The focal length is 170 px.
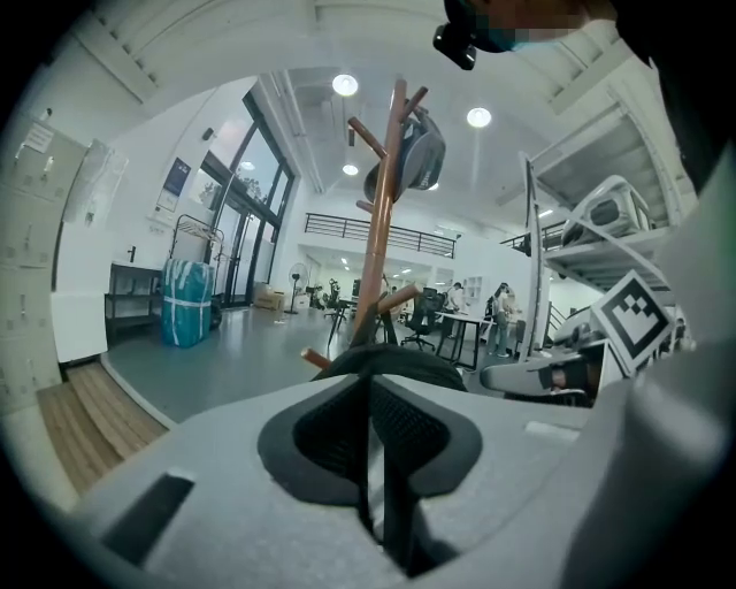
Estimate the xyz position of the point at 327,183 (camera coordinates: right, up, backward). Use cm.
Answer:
(-148.1, 389.6, -562.2)

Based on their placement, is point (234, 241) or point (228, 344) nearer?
point (228, 344)

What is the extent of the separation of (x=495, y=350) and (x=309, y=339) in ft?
12.578

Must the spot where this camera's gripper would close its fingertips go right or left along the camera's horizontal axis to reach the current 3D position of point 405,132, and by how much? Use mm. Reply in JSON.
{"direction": "right", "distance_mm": 71}

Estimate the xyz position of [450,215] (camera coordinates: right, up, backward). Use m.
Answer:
(2.989, 2.759, -5.725)

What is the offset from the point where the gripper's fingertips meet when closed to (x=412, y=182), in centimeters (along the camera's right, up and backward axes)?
(7.7, 26.5, -19.0)

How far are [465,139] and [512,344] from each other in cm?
485.5

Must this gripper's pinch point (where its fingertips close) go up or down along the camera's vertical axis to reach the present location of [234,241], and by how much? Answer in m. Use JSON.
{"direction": "up", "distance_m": 1.128}

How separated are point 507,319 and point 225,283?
6181mm

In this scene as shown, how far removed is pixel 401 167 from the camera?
9.93 inches

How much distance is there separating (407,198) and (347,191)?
7.255 ft

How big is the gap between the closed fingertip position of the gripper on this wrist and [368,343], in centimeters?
11.3

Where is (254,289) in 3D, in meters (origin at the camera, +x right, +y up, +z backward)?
(-2.950, 0.048, -4.067)

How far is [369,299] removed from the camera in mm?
260

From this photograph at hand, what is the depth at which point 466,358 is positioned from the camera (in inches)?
100.11

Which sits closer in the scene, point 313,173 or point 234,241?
point 234,241

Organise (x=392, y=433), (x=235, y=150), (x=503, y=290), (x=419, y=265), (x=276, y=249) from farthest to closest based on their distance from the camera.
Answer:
(x=419, y=265) → (x=276, y=249) → (x=503, y=290) → (x=235, y=150) → (x=392, y=433)

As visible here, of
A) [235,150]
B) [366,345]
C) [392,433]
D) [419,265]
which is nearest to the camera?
[392,433]

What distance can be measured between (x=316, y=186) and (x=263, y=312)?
15.710ft

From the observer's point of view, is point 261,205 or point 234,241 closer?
point 234,241

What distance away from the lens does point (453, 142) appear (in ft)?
10.323

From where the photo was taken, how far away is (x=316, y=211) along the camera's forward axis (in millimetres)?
5963

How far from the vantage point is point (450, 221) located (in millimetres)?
5717

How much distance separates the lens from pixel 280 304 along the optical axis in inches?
165.19

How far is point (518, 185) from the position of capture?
3.627 meters

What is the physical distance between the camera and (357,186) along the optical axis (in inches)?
223.96

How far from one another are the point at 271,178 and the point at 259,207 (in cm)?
104.7
